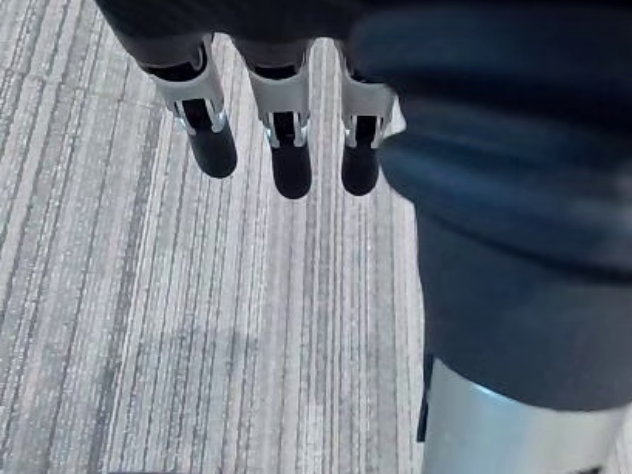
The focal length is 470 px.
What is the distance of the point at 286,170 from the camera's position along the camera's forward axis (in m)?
0.192

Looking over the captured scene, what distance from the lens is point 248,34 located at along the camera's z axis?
0.289ft

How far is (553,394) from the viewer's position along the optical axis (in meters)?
0.058

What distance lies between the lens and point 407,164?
0.061m

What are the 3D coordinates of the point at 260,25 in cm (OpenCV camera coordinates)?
(-0.9, -3.7, 8.4)

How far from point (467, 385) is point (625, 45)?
0.047 metres

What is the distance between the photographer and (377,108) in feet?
0.458

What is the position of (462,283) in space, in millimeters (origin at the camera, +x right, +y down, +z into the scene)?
(20, 6, 61)

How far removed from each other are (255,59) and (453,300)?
0.282 feet

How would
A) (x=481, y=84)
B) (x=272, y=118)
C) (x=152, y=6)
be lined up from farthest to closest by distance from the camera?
1. (x=272, y=118)
2. (x=152, y=6)
3. (x=481, y=84)

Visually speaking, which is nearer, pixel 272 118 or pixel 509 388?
pixel 509 388

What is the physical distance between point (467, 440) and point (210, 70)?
0.378ft

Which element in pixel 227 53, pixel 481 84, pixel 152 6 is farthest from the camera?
pixel 227 53

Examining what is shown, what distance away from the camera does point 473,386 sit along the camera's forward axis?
0.064 m

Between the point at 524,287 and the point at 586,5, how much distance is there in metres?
0.032

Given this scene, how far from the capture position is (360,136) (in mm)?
155

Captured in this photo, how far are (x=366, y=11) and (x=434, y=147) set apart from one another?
0.84 inches

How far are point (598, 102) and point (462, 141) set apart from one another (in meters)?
0.016

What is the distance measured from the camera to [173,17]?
88 mm

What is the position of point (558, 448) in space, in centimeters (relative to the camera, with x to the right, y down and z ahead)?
(3.4, 3.0, 6.1)

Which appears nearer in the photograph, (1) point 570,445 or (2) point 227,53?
(1) point 570,445

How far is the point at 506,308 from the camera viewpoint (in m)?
0.058

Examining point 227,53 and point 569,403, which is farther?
point 227,53
